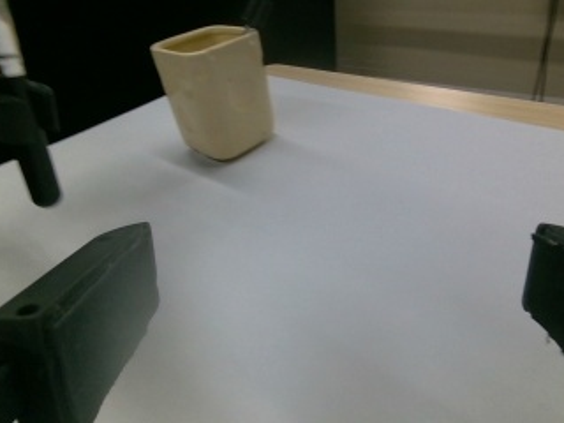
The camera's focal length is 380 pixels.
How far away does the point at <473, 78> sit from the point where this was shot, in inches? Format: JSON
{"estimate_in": 54.3}

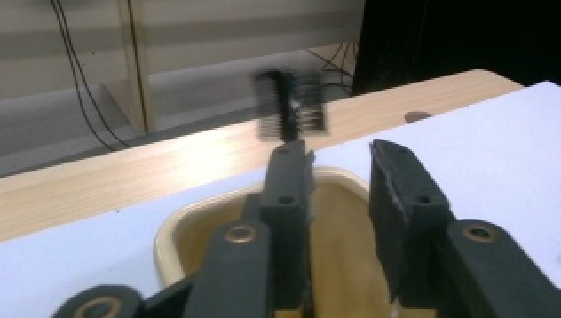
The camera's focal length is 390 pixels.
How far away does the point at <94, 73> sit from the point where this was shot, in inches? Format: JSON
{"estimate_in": 49.8}

